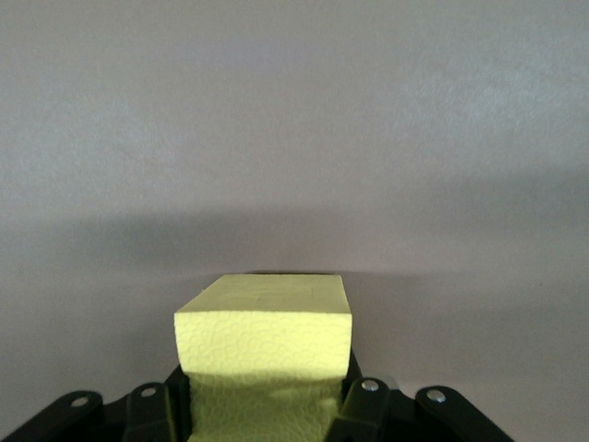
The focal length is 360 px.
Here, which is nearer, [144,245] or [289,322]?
[289,322]

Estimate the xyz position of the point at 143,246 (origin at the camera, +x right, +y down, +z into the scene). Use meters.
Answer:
(-0.087, 0.013, 0.200)

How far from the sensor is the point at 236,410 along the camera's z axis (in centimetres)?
12.0

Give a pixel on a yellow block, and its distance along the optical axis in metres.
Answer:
(264, 322), 0.115 metres

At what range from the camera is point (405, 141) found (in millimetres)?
176

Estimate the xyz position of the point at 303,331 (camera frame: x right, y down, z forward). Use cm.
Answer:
(0.2, 3.5, 11.5)

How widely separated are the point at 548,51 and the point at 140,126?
0.205m

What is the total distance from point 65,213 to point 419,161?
7.76 inches

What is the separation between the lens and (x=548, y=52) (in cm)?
16.4

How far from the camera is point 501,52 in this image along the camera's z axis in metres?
0.166

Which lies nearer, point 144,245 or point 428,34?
point 428,34

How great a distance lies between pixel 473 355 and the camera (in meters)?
0.186

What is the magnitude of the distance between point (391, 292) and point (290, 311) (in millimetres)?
89

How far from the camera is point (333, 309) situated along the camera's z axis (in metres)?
0.119

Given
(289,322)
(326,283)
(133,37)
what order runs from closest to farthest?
1. (289,322)
2. (326,283)
3. (133,37)

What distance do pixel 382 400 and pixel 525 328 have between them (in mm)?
119

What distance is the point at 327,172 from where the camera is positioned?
7.18 inches

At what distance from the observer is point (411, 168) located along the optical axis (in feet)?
0.582
